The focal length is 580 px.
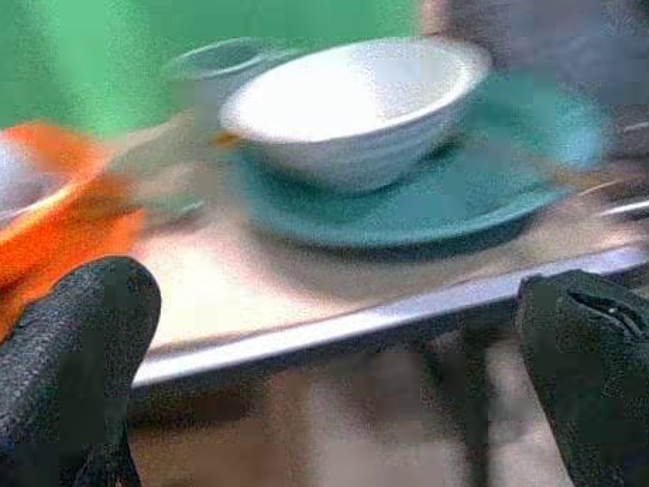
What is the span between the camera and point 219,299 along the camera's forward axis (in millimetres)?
317

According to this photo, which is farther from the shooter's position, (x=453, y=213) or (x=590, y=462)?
(x=453, y=213)

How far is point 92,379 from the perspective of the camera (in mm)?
73

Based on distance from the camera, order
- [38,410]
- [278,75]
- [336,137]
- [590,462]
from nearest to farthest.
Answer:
[38,410] → [590,462] → [336,137] → [278,75]

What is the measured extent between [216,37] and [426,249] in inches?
12.17

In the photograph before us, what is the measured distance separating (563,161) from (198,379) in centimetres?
23.2

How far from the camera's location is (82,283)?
0.264 ft

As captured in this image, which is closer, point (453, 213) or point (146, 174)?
point (453, 213)

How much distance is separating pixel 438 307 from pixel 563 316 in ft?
0.661

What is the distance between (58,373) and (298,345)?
0.222m

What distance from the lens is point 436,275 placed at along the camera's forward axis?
0.304 metres

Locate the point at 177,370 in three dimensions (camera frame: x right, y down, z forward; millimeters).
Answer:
(-73, 63, 282)

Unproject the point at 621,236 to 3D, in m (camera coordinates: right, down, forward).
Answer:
(0.155, -0.004, 0.312)

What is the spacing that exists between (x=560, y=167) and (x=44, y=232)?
0.977 feet

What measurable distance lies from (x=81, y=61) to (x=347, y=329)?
14.92 inches

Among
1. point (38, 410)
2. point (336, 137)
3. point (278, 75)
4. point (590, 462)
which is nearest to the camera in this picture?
point (38, 410)

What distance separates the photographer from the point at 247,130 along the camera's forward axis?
0.333m

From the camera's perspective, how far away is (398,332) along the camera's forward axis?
0.286 m

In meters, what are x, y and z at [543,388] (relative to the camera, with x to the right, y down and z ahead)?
(0.034, 0.023, 0.093)

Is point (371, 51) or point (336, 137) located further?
point (371, 51)

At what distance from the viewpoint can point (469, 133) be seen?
0.400 m

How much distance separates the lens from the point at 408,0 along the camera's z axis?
0.523 m

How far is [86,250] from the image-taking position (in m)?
0.361
